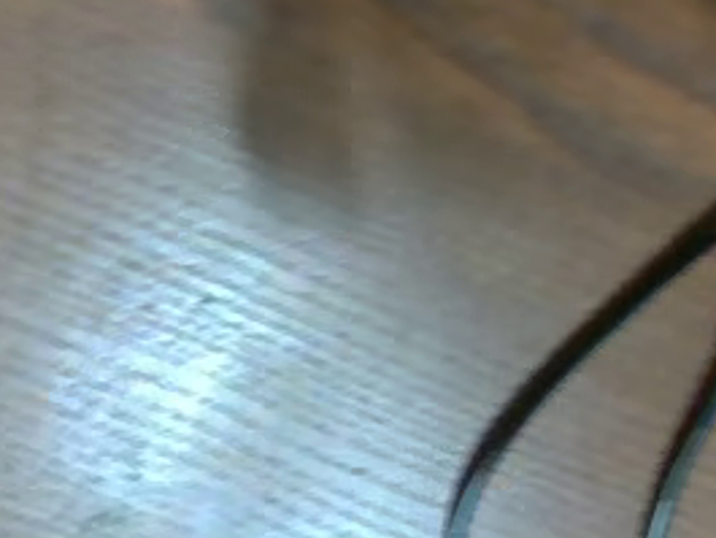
The depth of the spot at pixel 260,269 is 0.178 metres.
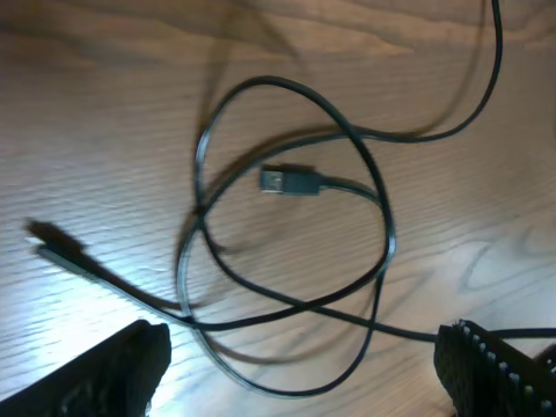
The depth of the spot at pixel 531,346 is 0.458 metres.
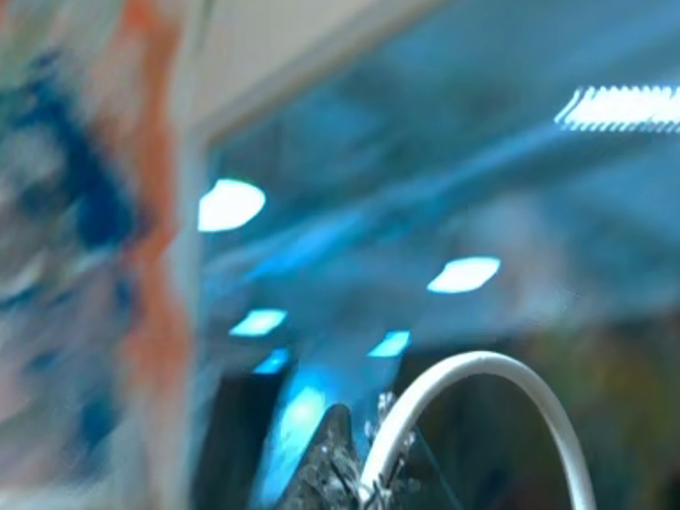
The depth of the spot at pixel 359,277 is 1.140 metres.
